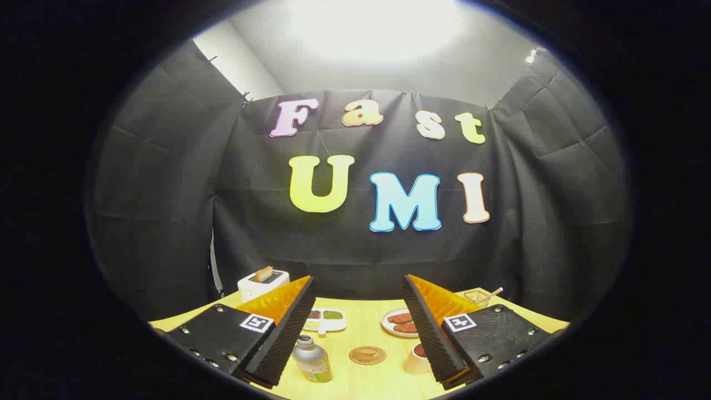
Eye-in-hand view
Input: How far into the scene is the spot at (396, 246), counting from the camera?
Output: Looks like 0.744 m.
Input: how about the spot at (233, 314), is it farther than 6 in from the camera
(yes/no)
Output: No
